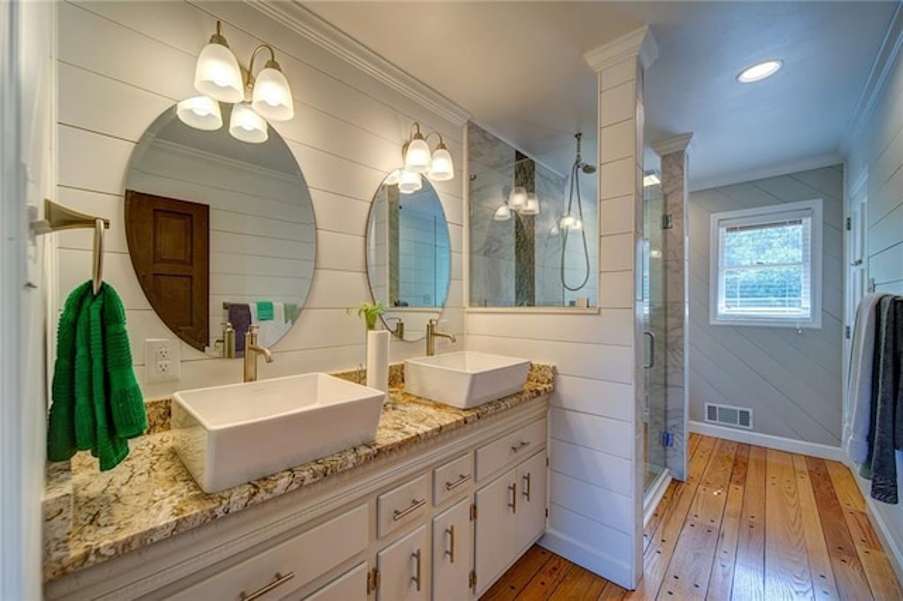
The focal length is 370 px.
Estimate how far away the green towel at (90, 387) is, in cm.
75.2
